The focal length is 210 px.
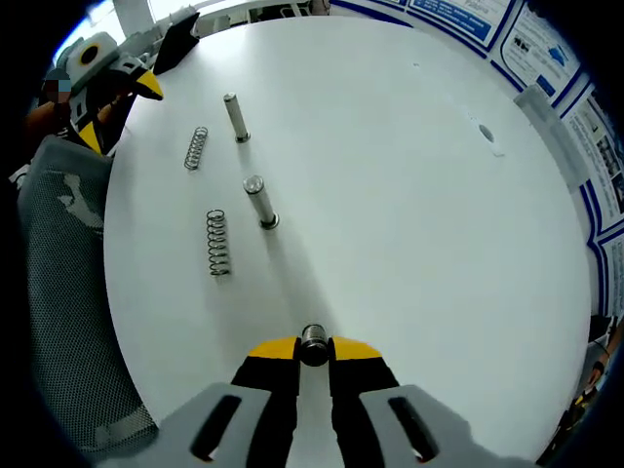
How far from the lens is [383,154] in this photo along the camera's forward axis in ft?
0.62

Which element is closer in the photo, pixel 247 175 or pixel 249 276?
pixel 249 276

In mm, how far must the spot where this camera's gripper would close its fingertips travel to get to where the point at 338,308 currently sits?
28

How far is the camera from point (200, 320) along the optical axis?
0.452ft

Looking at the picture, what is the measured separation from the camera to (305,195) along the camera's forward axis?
0.17 meters

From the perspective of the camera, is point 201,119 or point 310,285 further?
point 201,119

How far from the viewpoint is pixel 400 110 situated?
215 mm

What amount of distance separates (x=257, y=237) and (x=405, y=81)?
340 millimetres

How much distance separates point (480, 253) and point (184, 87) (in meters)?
0.49

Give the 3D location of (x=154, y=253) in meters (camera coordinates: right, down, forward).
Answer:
(-0.151, 0.011, 0.149)

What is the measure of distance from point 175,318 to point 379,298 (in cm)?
17.0

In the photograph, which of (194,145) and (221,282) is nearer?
(221,282)

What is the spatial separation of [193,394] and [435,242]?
257 millimetres

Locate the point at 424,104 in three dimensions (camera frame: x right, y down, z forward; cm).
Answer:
(16.2, -20.4, 22.7)

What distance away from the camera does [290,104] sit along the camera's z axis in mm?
204

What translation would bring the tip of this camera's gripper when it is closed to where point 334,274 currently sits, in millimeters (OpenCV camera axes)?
(10, -37, 29)

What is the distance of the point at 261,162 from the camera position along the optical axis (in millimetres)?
179

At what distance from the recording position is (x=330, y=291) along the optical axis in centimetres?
15.0

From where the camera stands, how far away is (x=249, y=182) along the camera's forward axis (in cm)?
10.8

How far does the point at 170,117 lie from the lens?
0.20 meters

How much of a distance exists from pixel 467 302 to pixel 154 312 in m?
0.29

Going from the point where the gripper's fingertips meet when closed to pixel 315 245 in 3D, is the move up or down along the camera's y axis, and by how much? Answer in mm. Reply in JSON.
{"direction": "up", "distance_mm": 59}

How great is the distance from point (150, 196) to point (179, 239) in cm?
7.4

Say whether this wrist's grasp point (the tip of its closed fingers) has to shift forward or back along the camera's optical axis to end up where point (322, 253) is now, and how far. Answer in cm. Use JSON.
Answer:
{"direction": "forward", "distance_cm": 3.3}

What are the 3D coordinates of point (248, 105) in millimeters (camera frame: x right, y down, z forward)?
(-83, -166, 203)
